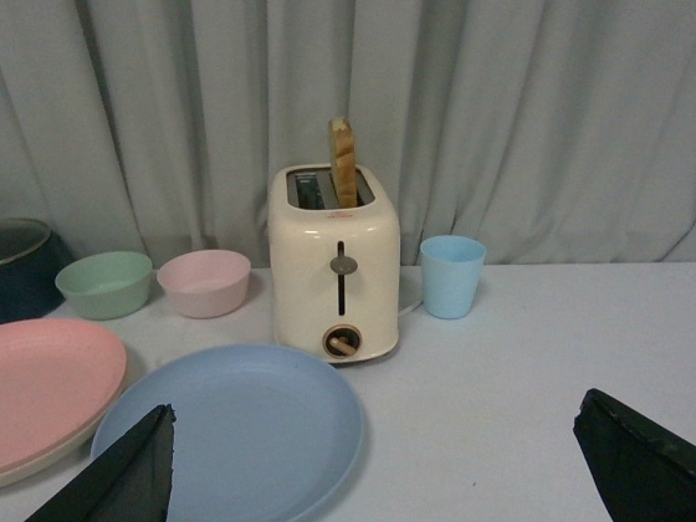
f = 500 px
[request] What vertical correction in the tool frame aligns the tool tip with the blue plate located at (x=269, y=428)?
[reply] 25.4 cm down in the wrist view.
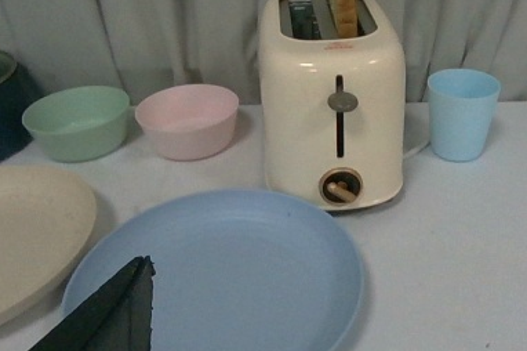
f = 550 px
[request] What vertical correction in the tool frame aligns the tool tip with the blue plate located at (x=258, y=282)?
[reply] 25.4 cm down in the wrist view.
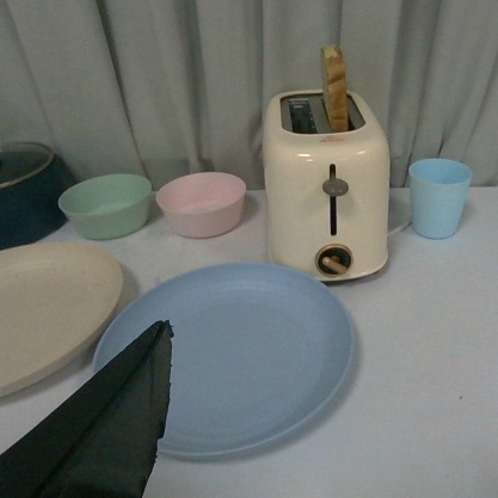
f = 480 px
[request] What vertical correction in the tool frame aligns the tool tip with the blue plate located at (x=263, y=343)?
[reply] 25.4 cm down in the wrist view.
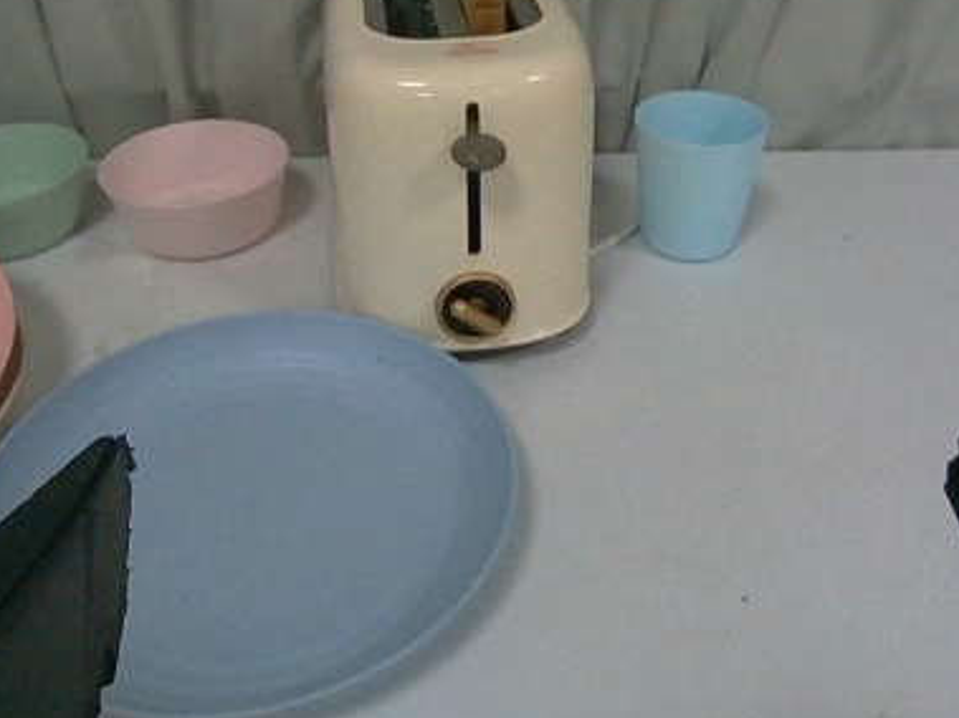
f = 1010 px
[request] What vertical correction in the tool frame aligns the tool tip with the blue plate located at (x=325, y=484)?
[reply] 25.3 cm down in the wrist view.
